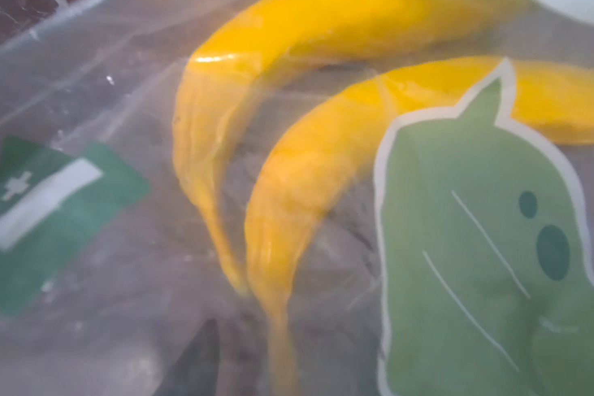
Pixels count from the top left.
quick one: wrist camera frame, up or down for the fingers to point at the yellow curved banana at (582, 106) up
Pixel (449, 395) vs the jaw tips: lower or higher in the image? lower
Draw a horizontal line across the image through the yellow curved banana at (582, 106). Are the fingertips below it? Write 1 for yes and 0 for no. 1
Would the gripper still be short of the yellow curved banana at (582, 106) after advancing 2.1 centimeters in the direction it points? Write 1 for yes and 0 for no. 1
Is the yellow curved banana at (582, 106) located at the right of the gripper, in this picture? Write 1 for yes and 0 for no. 1
